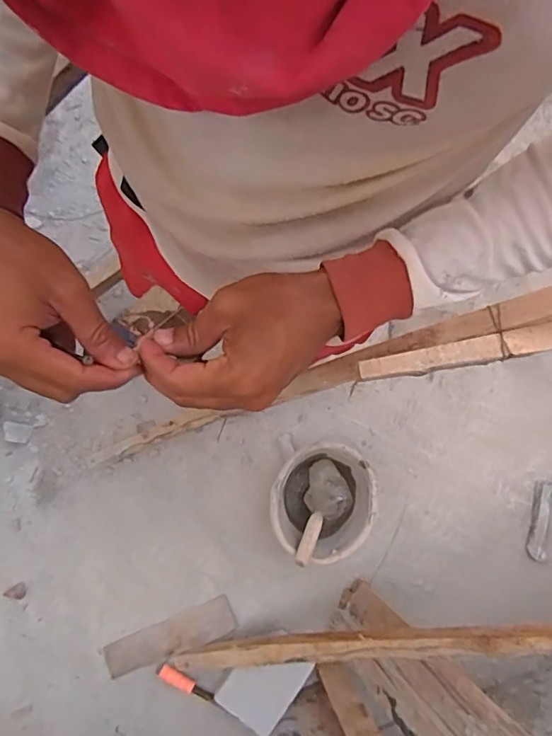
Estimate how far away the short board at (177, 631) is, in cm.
127.8
